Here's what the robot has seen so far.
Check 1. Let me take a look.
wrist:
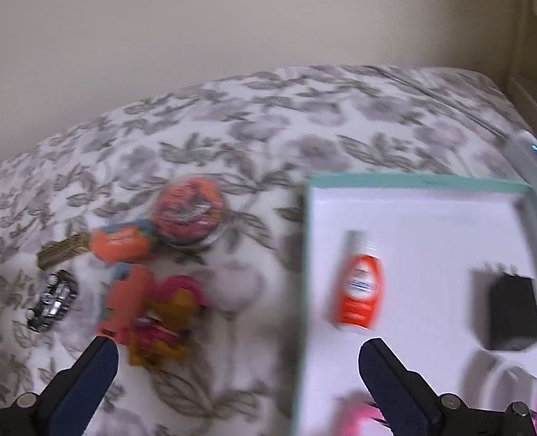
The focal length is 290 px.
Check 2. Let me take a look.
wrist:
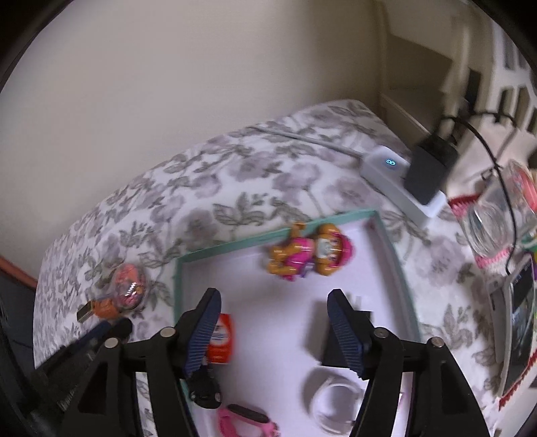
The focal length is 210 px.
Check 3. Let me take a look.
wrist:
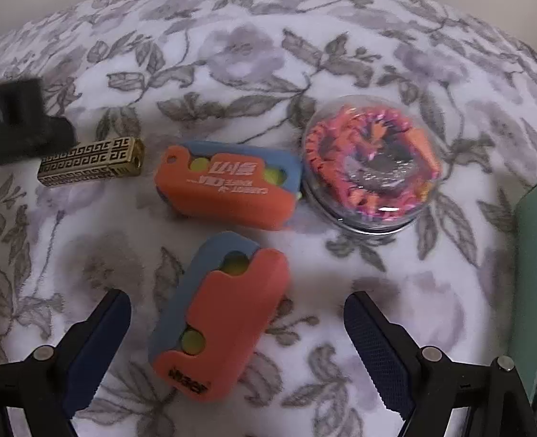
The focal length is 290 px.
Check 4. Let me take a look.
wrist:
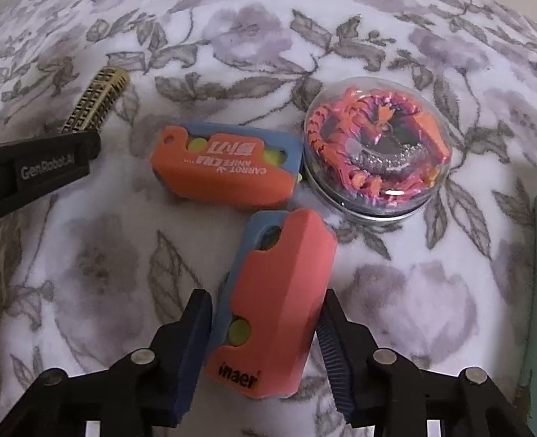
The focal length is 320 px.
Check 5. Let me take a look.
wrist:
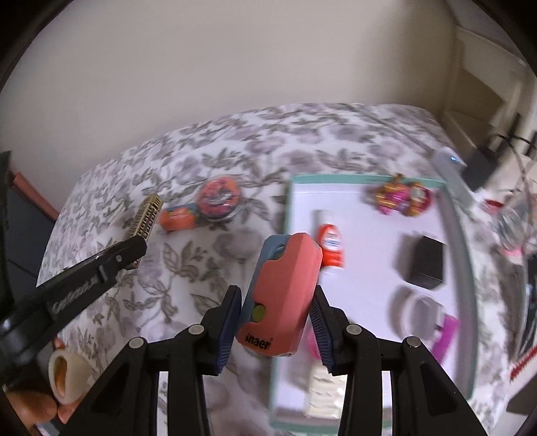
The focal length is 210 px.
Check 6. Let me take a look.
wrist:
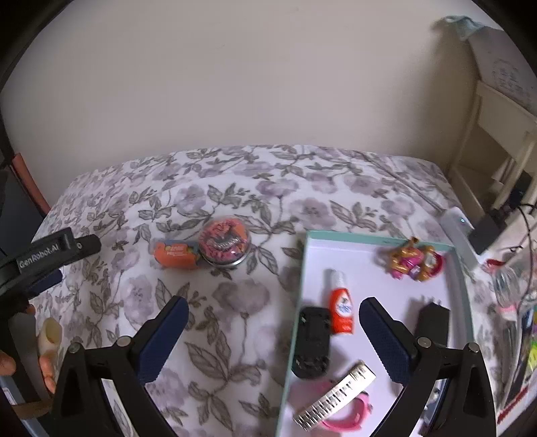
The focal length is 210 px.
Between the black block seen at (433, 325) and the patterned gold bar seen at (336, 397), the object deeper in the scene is the black block.
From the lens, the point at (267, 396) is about 16.7 cm away.
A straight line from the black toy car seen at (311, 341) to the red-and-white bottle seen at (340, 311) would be 4.5 cm long.
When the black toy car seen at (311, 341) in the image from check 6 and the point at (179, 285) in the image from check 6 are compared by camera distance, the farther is the point at (179, 285) in the image from check 6.
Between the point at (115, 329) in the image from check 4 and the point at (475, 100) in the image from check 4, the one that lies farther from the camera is the point at (475, 100) in the image from check 4.
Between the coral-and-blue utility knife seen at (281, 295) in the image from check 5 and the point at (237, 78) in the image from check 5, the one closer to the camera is the coral-and-blue utility knife seen at (281, 295) in the image from check 5.
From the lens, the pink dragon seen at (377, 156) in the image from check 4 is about 13.0 cm away.
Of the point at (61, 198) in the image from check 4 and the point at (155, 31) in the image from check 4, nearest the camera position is the point at (61, 198) in the image from check 4.
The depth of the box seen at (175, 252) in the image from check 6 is 25.9 cm.
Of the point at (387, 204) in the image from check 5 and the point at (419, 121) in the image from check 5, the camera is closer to the point at (387, 204) in the image from check 5.
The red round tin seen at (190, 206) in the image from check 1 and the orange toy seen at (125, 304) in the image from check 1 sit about 10.0 cm from each other.
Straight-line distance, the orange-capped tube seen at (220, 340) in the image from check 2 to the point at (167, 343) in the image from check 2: 12.8 cm.
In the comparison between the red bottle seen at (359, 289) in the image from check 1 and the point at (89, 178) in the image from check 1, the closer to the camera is the red bottle seen at (359, 289) in the image from check 1.
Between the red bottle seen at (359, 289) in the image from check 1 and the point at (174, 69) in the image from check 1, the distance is 44.5 cm.
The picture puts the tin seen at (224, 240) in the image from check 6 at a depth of 26.1 cm.
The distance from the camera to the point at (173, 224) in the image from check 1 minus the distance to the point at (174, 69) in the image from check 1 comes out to -18.8 cm.
